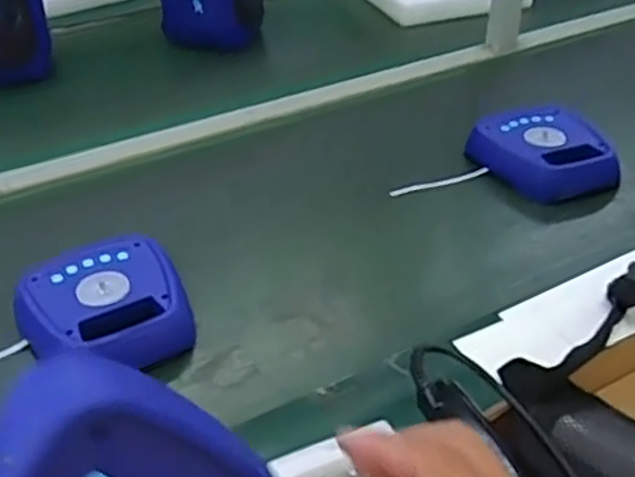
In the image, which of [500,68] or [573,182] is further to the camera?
[500,68]

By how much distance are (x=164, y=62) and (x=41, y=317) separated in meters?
0.803

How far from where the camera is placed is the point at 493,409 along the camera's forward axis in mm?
607

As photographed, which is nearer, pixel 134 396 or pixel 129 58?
pixel 134 396

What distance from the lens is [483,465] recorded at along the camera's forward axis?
36.1 centimetres

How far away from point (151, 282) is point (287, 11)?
0.821 meters

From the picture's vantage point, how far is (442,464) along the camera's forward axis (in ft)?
1.163

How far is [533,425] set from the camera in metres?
0.582

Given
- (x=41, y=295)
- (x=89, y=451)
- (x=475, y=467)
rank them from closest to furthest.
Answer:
(x=89, y=451)
(x=475, y=467)
(x=41, y=295)

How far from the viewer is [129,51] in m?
1.358

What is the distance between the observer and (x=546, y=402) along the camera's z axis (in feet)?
2.006

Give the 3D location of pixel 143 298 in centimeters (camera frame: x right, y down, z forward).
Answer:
(-17.2, 5.9, 73.5)

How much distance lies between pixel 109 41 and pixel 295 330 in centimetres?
81.5

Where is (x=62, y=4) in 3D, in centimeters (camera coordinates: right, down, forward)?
(-48.3, -44.3, 138.1)

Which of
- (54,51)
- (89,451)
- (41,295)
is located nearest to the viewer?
(89,451)

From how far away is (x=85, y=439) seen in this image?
31.8 cm

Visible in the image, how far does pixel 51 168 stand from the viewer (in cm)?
102.2

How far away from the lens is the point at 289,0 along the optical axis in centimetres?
140.5

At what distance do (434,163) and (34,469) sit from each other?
3.704ft

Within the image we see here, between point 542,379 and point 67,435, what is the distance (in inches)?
16.83

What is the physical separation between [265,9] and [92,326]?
0.886 m

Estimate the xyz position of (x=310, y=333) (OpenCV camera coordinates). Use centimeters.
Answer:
(-0.8, 9.3, 74.3)

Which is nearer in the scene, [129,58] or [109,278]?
[109,278]
